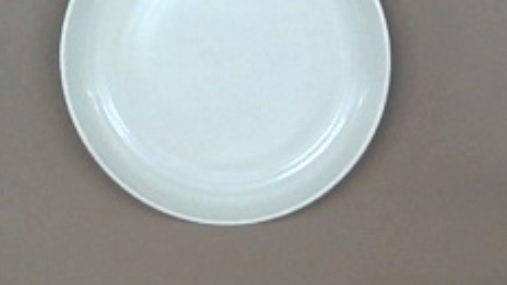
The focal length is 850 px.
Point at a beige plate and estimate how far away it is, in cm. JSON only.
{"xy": [224, 60], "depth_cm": 52.9}
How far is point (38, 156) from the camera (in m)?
0.548
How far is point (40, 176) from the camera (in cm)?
55.1
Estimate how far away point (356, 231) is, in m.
0.560
